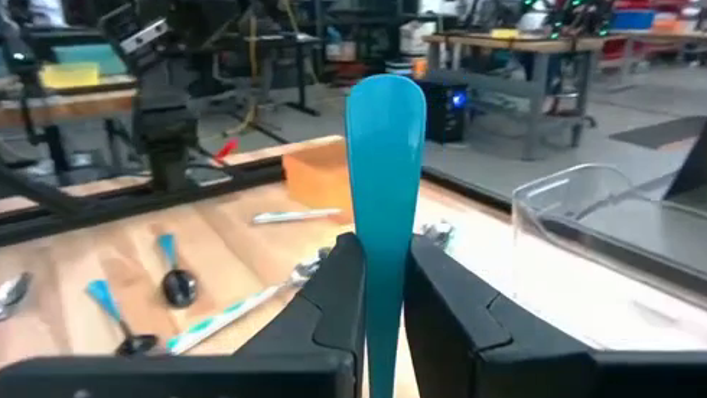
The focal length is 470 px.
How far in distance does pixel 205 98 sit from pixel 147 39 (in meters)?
4.425

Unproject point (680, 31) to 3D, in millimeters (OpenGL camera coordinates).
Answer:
(3286, 1688, -4643)

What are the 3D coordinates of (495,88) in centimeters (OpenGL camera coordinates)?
(109.7, 85.3, -360.4)

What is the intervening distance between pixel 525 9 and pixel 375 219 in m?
3.807

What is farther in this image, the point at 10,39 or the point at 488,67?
the point at 488,67

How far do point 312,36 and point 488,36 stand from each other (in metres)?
2.188

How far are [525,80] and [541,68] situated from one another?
0.233 m

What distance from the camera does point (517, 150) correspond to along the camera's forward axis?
12.055 ft

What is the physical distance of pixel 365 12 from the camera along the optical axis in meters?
5.337

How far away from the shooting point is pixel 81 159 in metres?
2.976

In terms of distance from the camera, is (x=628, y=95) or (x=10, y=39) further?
(x=628, y=95)

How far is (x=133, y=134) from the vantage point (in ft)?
2.187

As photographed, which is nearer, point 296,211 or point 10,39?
point 296,211

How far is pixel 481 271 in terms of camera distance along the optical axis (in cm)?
52.7

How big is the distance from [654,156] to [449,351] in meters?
4.046

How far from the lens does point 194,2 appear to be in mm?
383

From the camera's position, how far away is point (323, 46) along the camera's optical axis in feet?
17.688

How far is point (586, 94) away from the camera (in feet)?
11.828

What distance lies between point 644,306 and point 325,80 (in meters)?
5.392

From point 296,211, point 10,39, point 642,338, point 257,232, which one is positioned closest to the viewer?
point 642,338

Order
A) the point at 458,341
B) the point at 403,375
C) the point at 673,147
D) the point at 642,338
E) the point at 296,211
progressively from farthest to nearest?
1. the point at 673,147
2. the point at 296,211
3. the point at 642,338
4. the point at 403,375
5. the point at 458,341

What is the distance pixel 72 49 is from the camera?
2063 mm

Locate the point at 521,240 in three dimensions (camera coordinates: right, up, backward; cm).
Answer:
(16.1, -3.9, -45.4)
